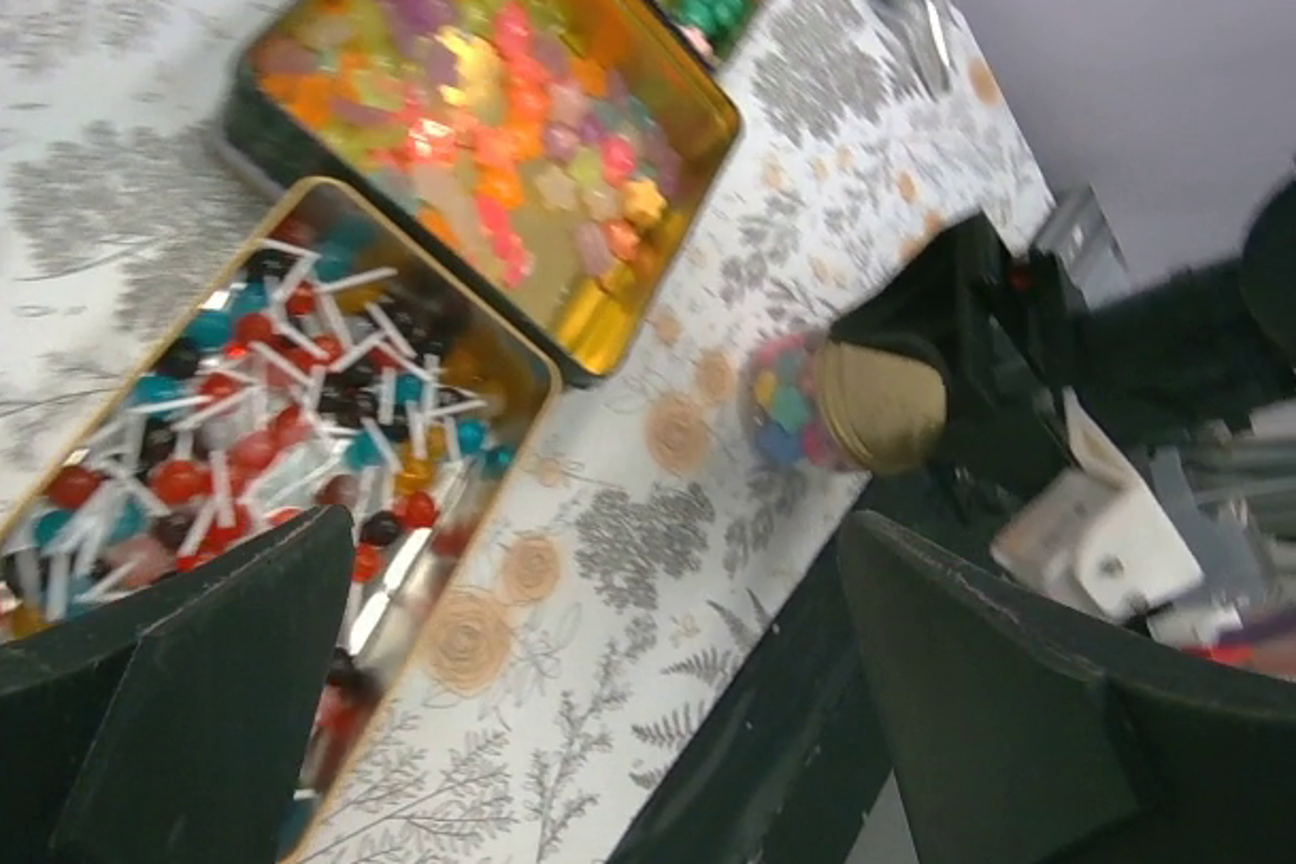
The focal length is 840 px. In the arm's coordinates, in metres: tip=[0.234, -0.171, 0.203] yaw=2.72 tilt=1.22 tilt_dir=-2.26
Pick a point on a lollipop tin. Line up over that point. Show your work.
Lollipop tin: at (260, 422)
Spot straight below the gripper: (291, 585)
Gap right in the image ≈ -0.020 m
Gap up in the image ≈ 0.054 m
Image right, in the arm's axes = (cos(yaw), sin(yaw)) = (cos(2.72), sin(2.72)) = (-0.912, 0.409)
Image up, in the arm's axes = (-sin(yaw), cos(yaw)) = (-0.409, -0.912)
Move = gap right · image right + gap up · image up = -0.020 · (-0.912, 0.409) + 0.054 · (-0.409, -0.912) = (-0.004, -0.057) m
New position = tip + move = (0.234, -0.171) + (-0.004, -0.057) = (0.230, -0.228) m
Distance to move = √((-0.004)² + (-0.057)²) = 0.057 m
Lined up before moving (within 0.02 m)? 0.057 ≥ 0.02, so no
